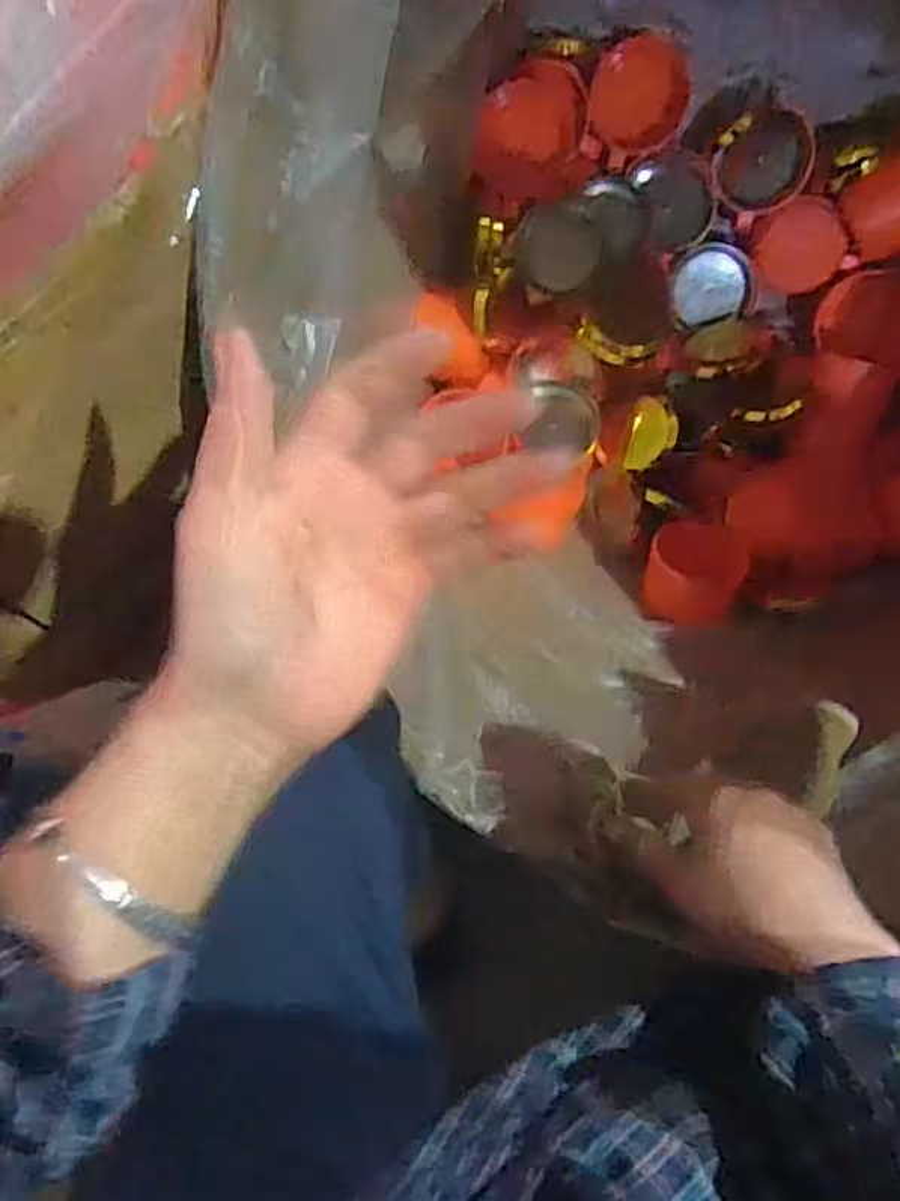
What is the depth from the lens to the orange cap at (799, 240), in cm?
84.0
